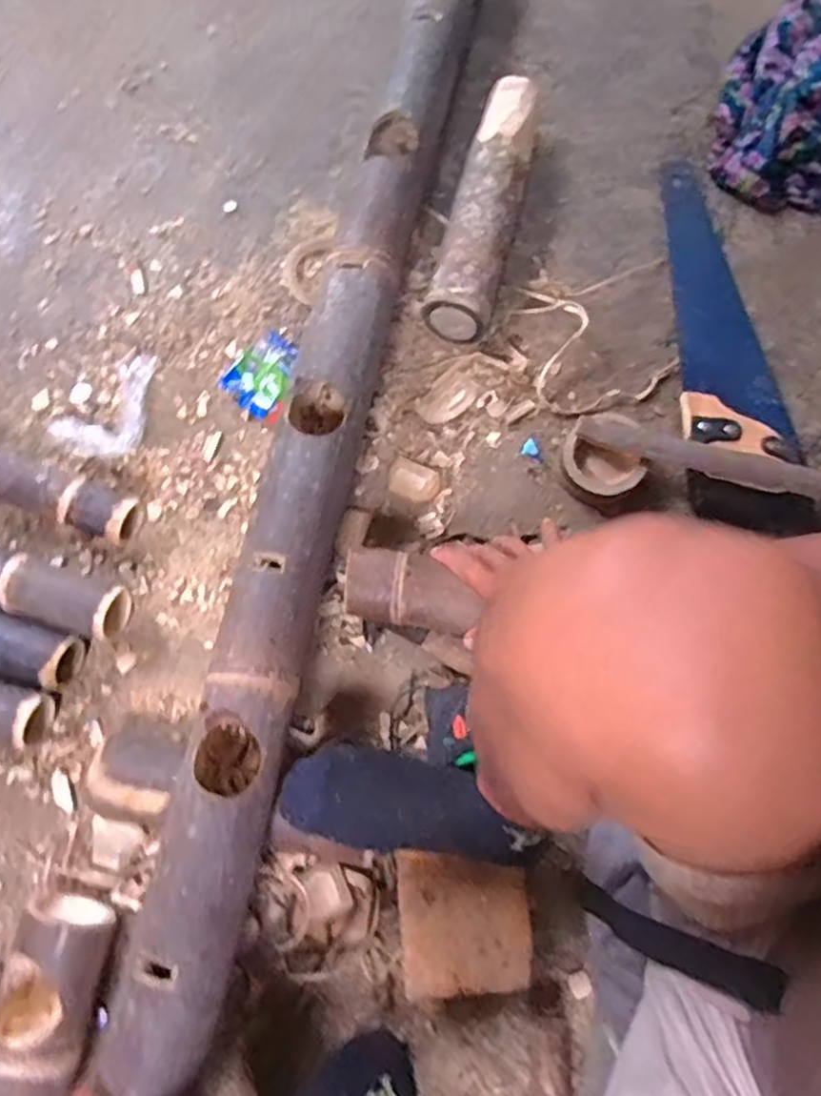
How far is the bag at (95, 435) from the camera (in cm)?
78.3
